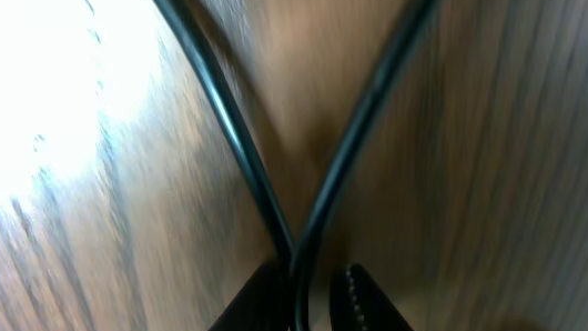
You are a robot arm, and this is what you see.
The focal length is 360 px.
Operator: For this image, determine the depth of the point at (142, 327). Use cm. Tell me briefly.
Robot: It's 9.5 cm away.
Operator: Looking at this photo, what's the depth of the point at (286, 173) (cm)? Tell me briefly.
Robot: Roughly 8.3 cm.
Operator: is the point at (145, 144) further away than 10 cm from cam
Robot: No.
Operator: distance camera the point at (142, 111)
Use cm. Tell me briefly.
Robot: 7.2 cm from the camera.
Operator: What's the depth to the point at (52, 118) (cm)? Tell me briefly.
Robot: I'd estimate 7.0 cm.
Operator: Tell me how far into the scene the point at (395, 127) sits, measured from the camera. Use cm. Tell me briefly.
Robot: Maybe 8.2 cm.
Operator: how far away is the point at (125, 103) from the camera in this shot
Use cm. Tell me briefly.
Robot: I'd estimate 7.1 cm.
